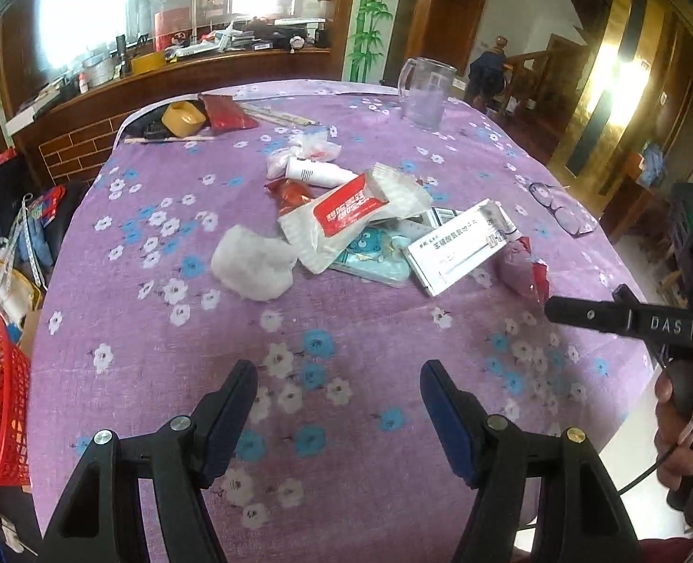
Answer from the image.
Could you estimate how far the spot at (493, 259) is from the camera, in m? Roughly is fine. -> 0.30
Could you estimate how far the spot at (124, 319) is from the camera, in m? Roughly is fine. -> 0.20
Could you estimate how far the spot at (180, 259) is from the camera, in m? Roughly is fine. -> 0.24
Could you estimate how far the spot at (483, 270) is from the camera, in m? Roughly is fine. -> 0.29
